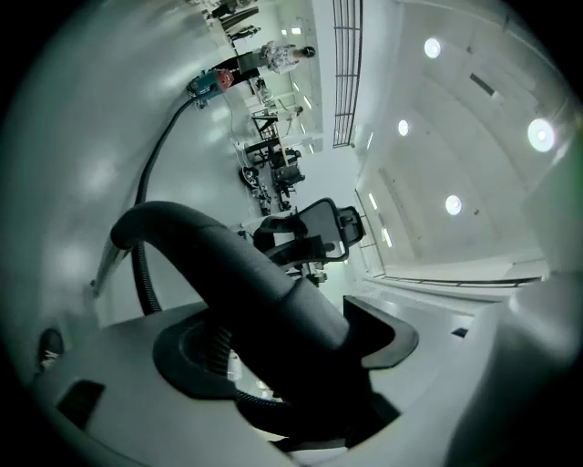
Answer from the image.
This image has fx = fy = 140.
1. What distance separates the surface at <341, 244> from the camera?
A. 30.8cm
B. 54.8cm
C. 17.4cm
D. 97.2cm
D.
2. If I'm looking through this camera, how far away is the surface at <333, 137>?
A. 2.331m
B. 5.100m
B.
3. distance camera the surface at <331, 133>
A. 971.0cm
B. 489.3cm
B.
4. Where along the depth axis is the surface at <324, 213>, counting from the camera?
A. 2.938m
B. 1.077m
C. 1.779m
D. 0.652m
B.
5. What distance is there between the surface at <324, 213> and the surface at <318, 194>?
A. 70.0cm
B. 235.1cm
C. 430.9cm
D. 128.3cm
C.
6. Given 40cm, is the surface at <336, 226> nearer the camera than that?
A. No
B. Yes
A.
